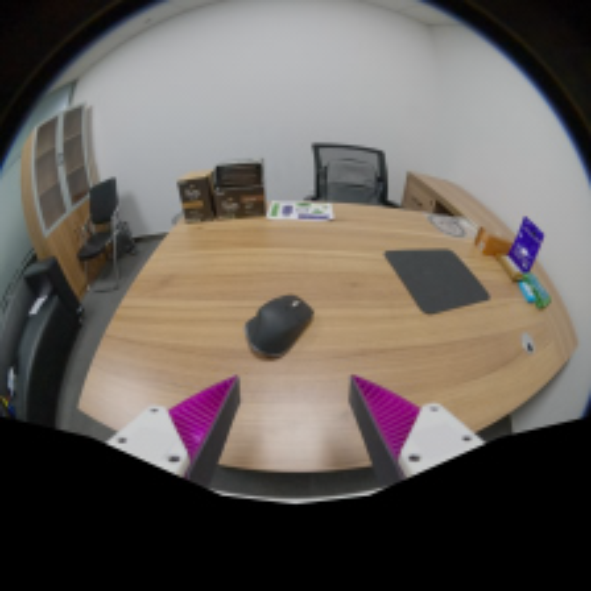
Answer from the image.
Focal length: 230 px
[request] how long is the dark mouse
[reply] 107 millimeters.
[request] What's the distance to the dark mouse from the camera position?
[reply] 327 millimeters.
[request] Can you estimate how wide the dark mouse actually is?
[reply] 70 millimeters.
